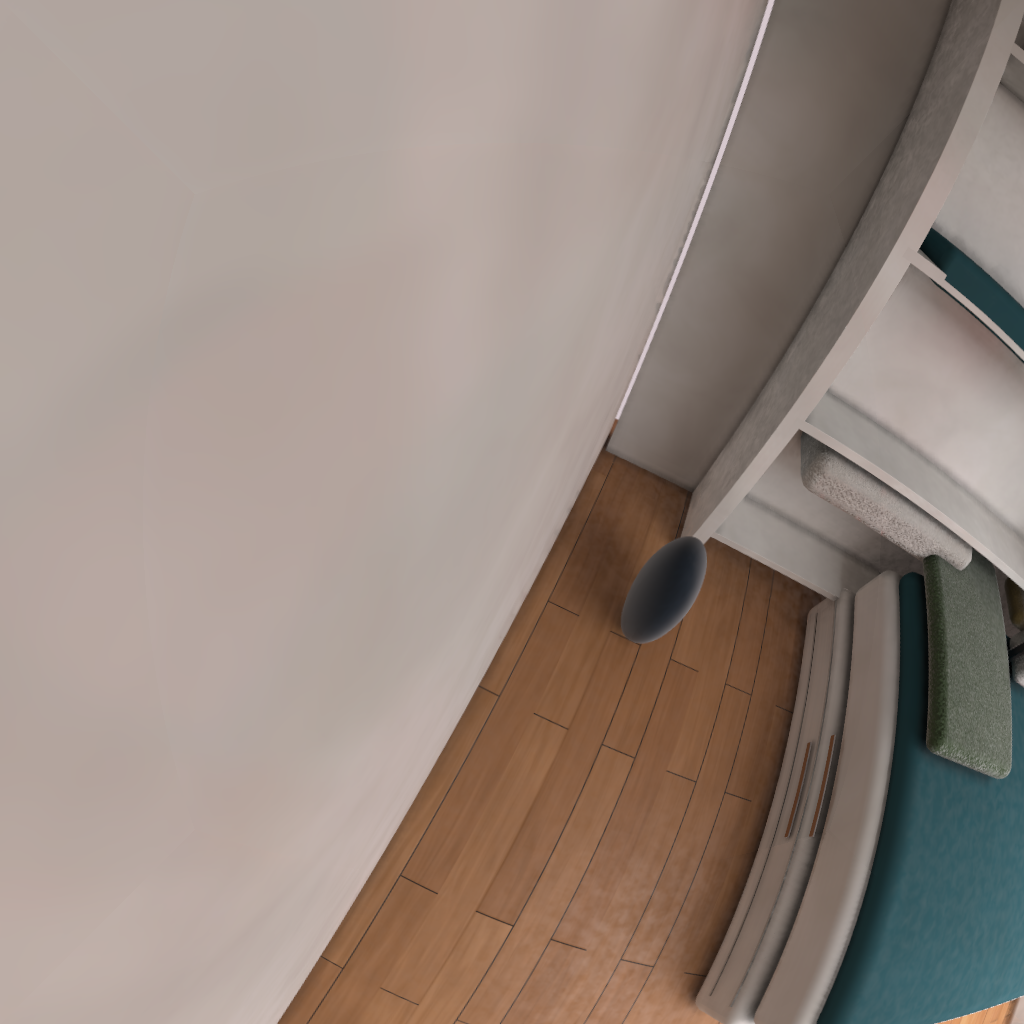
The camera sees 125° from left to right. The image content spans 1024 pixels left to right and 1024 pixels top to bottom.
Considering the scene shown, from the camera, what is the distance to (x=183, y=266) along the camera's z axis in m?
0.05

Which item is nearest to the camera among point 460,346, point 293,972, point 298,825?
point 460,346

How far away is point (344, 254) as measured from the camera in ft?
0.27

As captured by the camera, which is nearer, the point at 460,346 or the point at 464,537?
the point at 460,346

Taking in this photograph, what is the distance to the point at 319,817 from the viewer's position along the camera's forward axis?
259mm

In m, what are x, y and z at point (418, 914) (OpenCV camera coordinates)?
(-0.285, 1.227, 1.043)

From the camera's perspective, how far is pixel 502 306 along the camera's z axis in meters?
0.18

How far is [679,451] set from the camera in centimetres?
199.5

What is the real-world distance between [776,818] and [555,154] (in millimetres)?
1884

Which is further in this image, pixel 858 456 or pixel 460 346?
pixel 858 456

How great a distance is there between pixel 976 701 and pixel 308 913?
1808 millimetres

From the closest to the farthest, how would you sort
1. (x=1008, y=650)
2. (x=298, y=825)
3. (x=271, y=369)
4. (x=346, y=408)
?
(x=271, y=369) < (x=346, y=408) < (x=298, y=825) < (x=1008, y=650)

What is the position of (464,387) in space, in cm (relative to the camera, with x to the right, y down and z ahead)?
(-1.9, -5.0, 18.3)

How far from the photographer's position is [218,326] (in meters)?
0.06

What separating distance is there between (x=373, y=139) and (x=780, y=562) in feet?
6.40

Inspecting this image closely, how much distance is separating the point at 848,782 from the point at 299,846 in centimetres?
158.5

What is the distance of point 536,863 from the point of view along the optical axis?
1.19 metres

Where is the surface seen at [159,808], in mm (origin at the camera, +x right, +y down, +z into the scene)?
(-99, 83, 87)

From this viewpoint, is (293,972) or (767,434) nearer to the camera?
(293,972)

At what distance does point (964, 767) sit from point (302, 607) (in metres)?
1.88

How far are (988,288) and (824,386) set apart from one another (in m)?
0.57

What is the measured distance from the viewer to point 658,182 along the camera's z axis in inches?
14.66

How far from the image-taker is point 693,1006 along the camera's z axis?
2.870 ft
